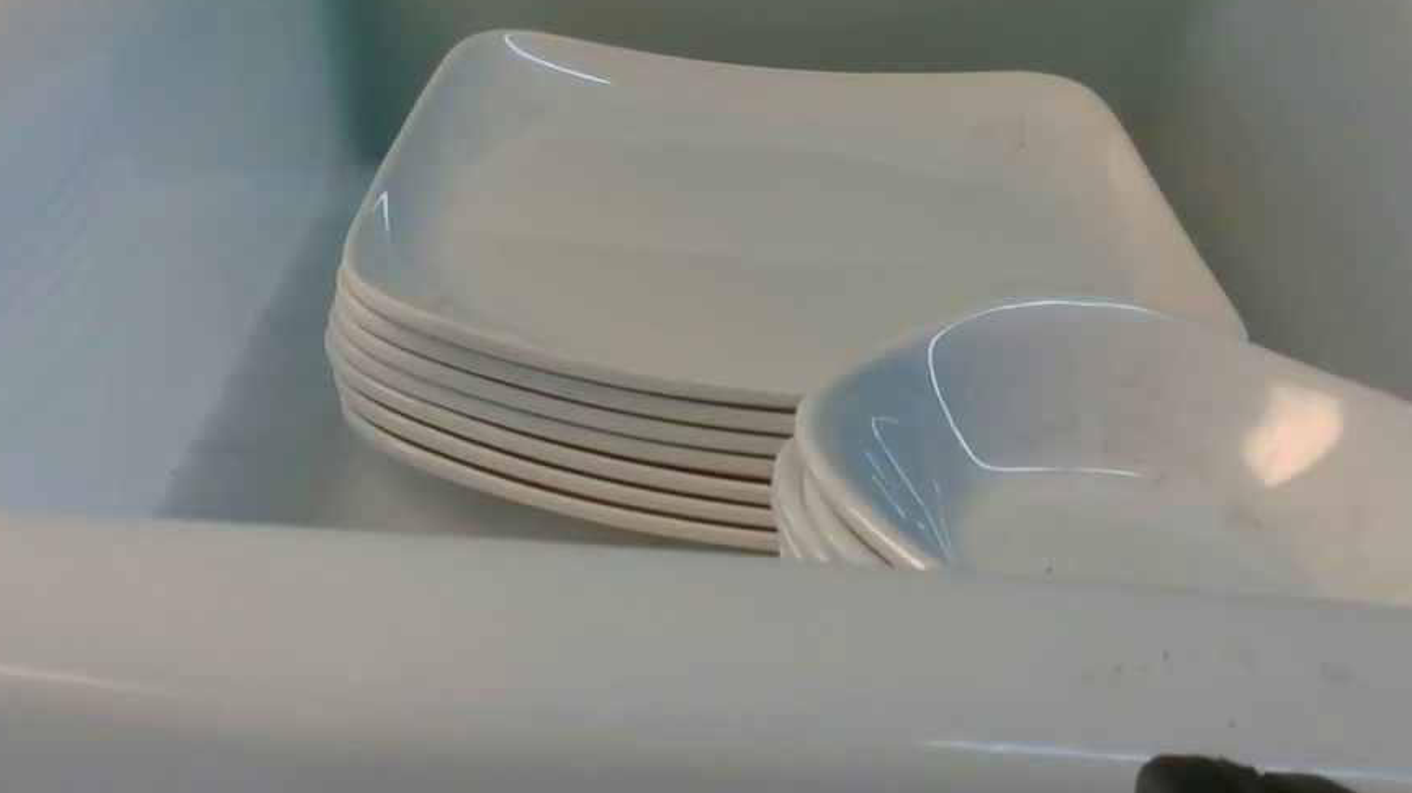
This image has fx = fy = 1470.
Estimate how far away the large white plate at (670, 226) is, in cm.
43.9
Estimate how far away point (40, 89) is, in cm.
33.2
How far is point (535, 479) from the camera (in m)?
0.370
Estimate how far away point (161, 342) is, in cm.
40.6
